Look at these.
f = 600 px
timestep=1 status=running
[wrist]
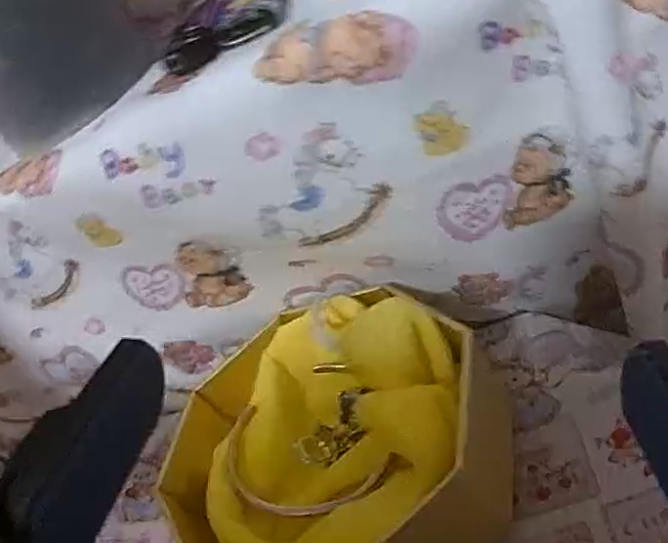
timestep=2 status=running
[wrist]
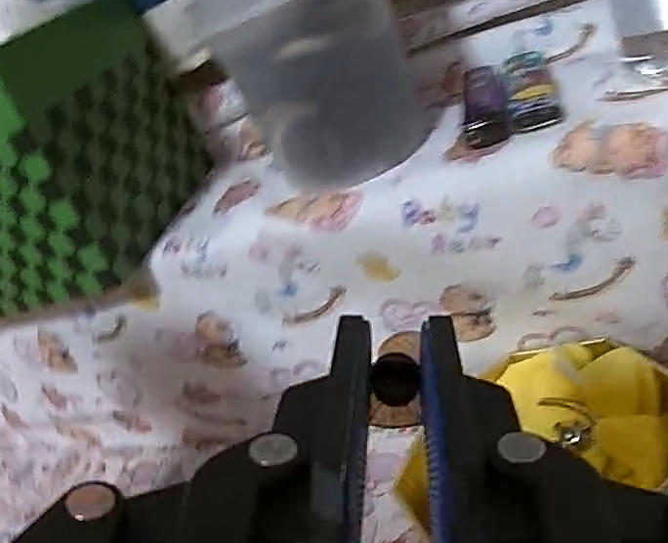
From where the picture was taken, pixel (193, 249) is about 11 inches away.
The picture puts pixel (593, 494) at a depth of 3 inches.
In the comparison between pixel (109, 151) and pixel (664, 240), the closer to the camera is pixel (664, 240).
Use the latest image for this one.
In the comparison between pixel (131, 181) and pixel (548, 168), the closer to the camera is pixel (548, 168).
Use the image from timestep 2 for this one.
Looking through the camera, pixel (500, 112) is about 9 inches away.
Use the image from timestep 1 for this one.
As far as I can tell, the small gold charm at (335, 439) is 9 inches from the camera.
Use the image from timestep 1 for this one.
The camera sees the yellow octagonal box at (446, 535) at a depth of 6 inches.
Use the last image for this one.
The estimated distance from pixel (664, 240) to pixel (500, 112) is 3 inches.
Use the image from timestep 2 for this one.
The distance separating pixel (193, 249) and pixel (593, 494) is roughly 10 inches.
